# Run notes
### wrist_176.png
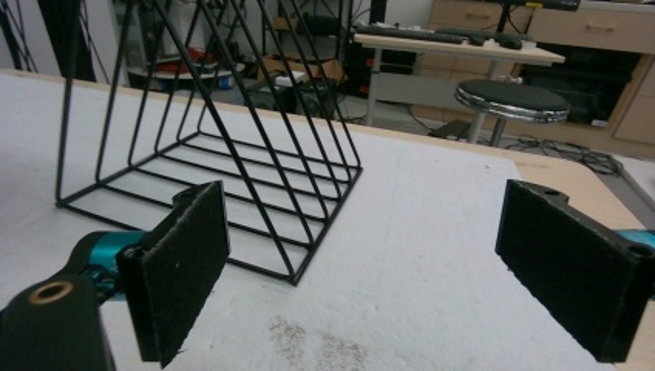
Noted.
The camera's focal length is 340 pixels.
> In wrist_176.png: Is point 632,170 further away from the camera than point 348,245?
Yep.
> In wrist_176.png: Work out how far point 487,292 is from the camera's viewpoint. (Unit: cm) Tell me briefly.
Close to 20 centimeters.
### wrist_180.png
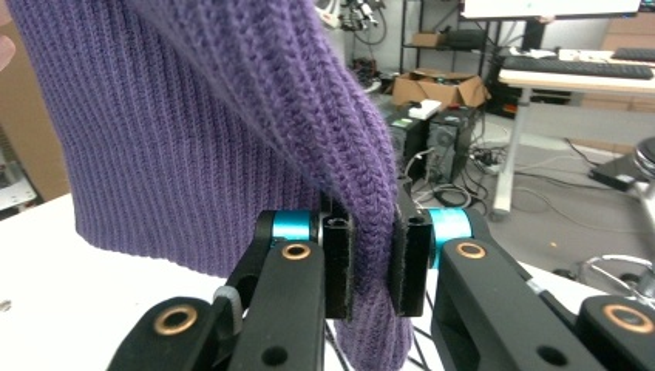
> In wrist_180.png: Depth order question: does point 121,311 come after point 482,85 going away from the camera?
Nope.
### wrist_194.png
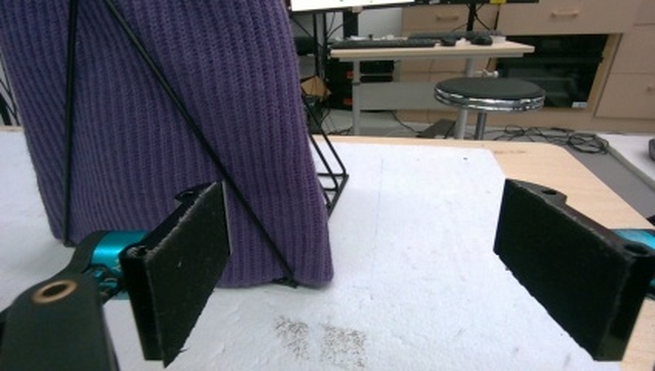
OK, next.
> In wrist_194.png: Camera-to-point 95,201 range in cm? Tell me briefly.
Looks like 22 centimeters.
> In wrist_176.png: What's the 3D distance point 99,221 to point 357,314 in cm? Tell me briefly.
They're about 19 centimeters apart.
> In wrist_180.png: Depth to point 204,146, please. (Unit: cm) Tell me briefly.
I'd estimate 12 centimeters.
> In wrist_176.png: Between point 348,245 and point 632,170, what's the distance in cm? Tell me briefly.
They're about 237 centimeters apart.
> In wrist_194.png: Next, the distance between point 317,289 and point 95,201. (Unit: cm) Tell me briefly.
Close to 16 centimeters.
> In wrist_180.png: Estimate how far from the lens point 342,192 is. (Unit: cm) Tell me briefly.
I'd say 9 centimeters.
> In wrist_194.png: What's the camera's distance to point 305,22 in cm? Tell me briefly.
It's roughly 309 centimeters from the lens.
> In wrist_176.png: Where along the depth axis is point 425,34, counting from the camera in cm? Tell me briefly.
It's roughly 139 centimeters from the lens.
